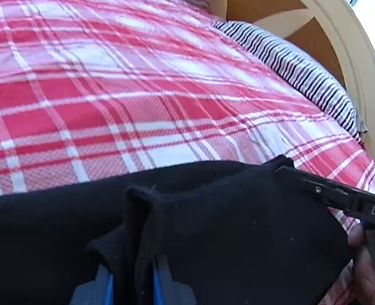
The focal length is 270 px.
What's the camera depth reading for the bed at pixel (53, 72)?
About 0.211m
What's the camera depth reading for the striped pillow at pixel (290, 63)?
About 0.794m
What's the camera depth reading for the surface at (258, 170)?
About 0.225m
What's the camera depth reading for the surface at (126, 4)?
About 0.560m
